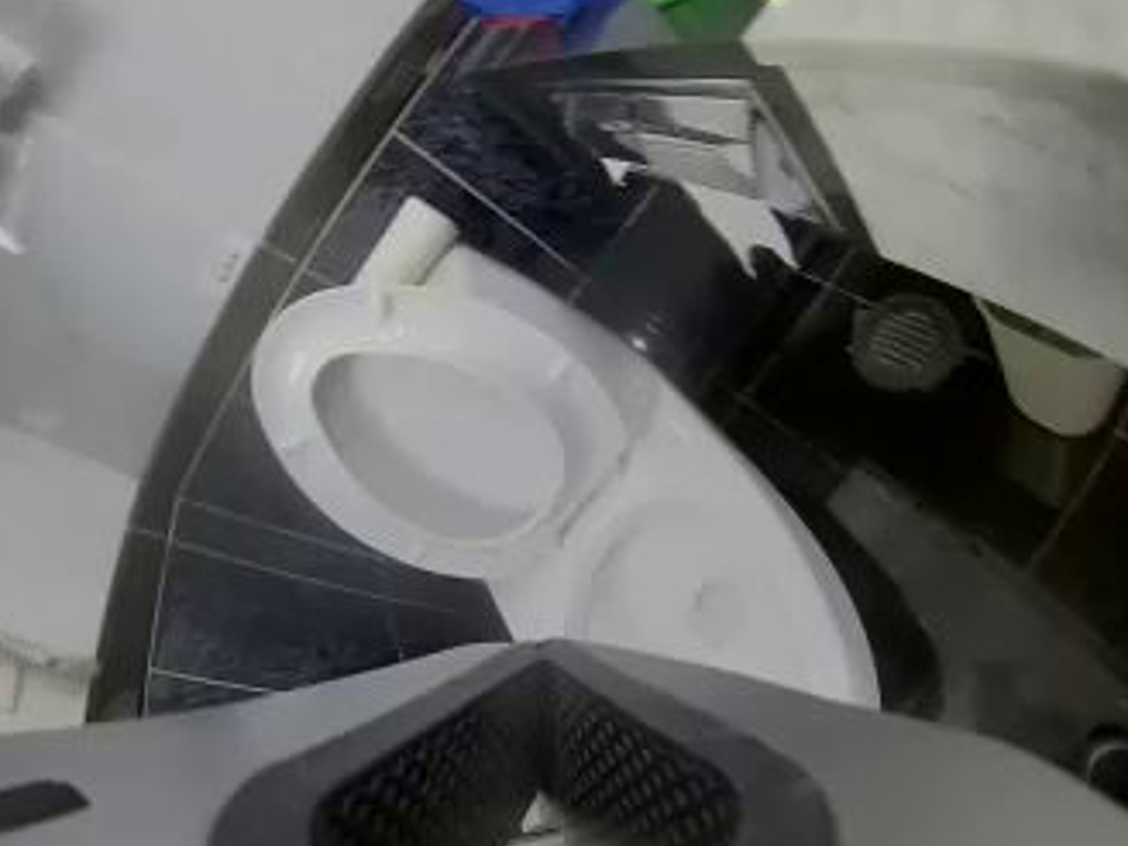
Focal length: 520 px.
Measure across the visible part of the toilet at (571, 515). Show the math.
True size ≈ 42.5 cm
Edge pixels: (504, 613), (667, 379)
Size in the image = √((667 - 504)² + (613 - 379)²) = 285 px
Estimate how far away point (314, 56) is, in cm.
57.8
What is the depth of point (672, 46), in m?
0.29
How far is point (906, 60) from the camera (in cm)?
17.3
